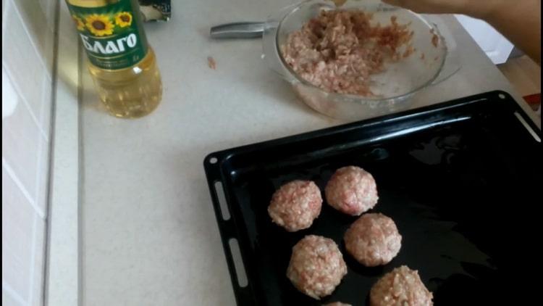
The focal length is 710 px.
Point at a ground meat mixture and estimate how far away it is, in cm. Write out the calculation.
Location: (344, 50)
Edges: (284, 57), (408, 43)
Apparent span = √((408 - 284)² + (57 - 43)²) = 125 px
Actual span ≈ 17.8 cm
Distance from the camera = focal length · actual span / apparent span = 710 · 17.8 / 125 = 101.1 cm
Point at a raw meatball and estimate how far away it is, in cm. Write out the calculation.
Location: (316, 266)
Edges: (316, 236), (317, 299)
Apparent span = √((317 - 316)² + (299 - 236)²) = 63 px
Actual span ≈ 7.2 cm
Distance from the camera = focal length · actual span / apparent span = 710 · 7.2 / 63 = 81.1 cm
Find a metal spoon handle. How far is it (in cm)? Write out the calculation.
Location: (237, 30)
Edges: (209, 32), (263, 29)
Apparent span = √((263 - 209)² + (32 - 29)²) = 54 px
Actual span ≈ 8.1 cm
Distance from the camera = focal length · actual span / apparent span = 710 · 8.1 / 54 = 106.5 cm
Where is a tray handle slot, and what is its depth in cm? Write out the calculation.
Location: (238, 262)
Edges: (232, 238), (244, 287)
Apparent span = √((244 - 232)² + (287 - 238)²) = 50 px
Actual span ≈ 5.9 cm
Distance from the camera = focal length · actual span / apparent span = 710 · 5.9 / 50 = 83.8 cm
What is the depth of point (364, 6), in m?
1.05
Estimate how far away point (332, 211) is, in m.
0.89
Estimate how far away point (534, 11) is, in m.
0.79
